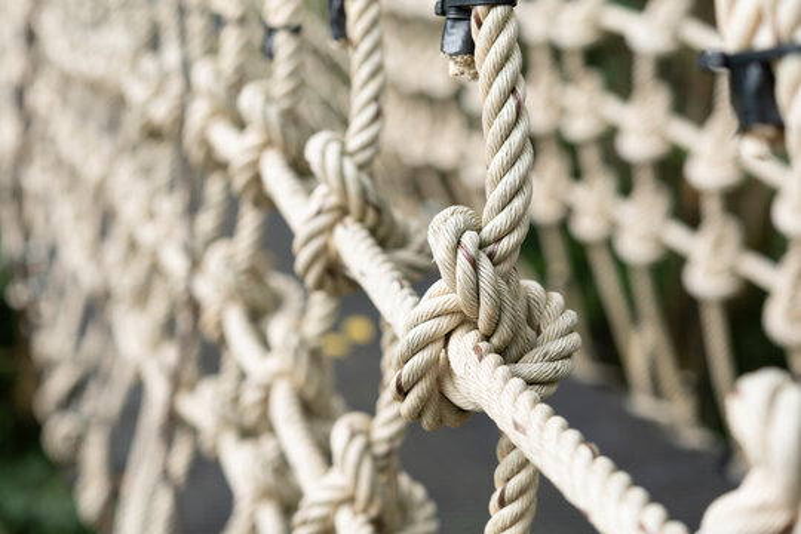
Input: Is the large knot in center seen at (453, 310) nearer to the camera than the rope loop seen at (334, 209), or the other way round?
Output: The large knot in center
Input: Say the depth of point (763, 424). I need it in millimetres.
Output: Approx. 445 millimetres
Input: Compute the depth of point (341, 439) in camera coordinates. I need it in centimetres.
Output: Approx. 71.8 centimetres
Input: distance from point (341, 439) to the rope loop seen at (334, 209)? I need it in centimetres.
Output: Approx. 11.2 centimetres
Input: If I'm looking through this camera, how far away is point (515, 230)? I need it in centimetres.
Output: Approx. 57.4 centimetres
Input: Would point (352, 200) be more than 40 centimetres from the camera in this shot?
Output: Yes
